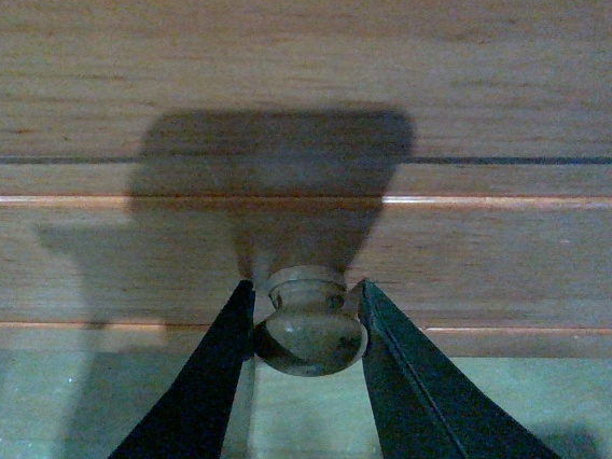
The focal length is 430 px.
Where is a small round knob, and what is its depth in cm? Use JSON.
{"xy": [309, 332], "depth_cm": 8.3}
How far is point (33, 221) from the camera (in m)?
0.078
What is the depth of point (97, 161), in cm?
6.6
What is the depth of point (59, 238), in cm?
8.3
